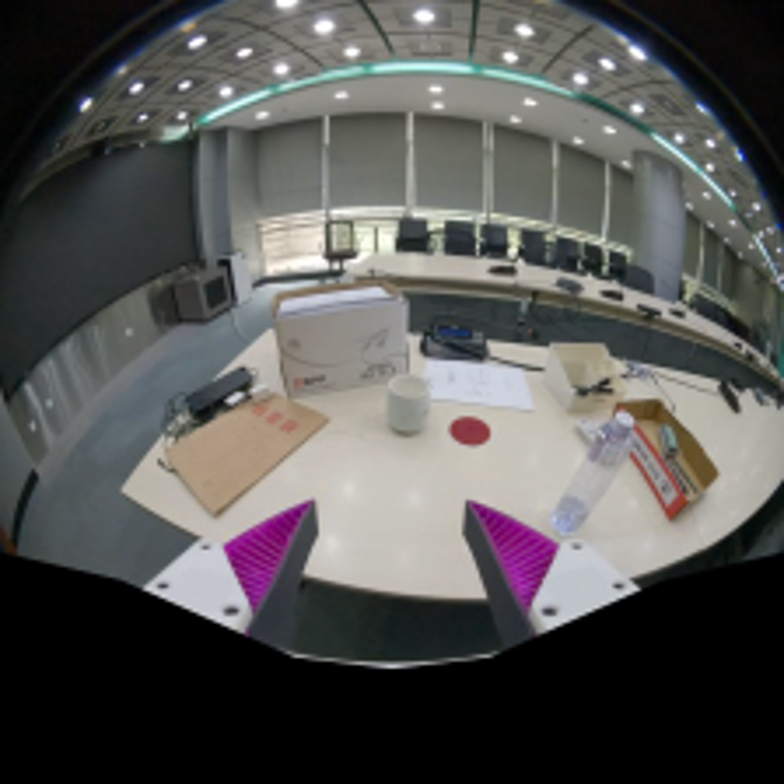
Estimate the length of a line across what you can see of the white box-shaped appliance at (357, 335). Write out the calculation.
Actual size ≈ 29.9 cm
Edges: (278, 346), (403, 330)
Size in pixels = √((403 − 278)² + (346 − 330)²) = 126 px
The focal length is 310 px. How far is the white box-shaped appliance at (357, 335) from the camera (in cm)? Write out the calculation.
Depth = focal length × actual size / size in pixels = 310 × 29.9 / 126 = 73.6 cm
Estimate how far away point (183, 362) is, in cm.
271.5
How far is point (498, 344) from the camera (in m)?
1.01
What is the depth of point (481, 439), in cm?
63.2
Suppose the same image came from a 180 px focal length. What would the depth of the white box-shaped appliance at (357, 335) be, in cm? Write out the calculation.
Depth = focal length × actual size / size in pixels = 180 × 29.9 / 126 = 42.7 cm
